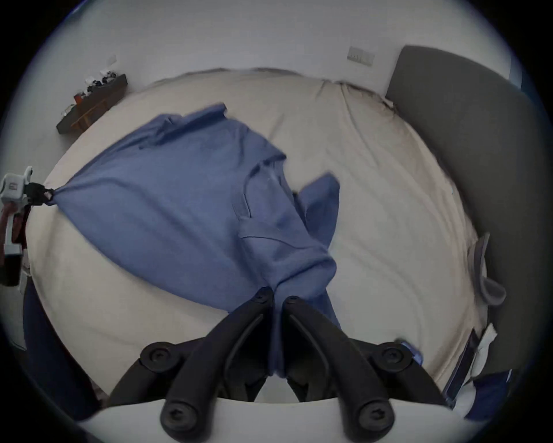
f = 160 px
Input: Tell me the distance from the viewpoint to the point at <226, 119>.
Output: about 32.6 cm
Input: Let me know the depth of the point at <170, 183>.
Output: about 22.0 cm
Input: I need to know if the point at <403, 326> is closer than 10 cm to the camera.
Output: no
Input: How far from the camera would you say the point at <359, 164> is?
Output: about 29.1 cm
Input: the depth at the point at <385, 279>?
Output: about 18.0 cm
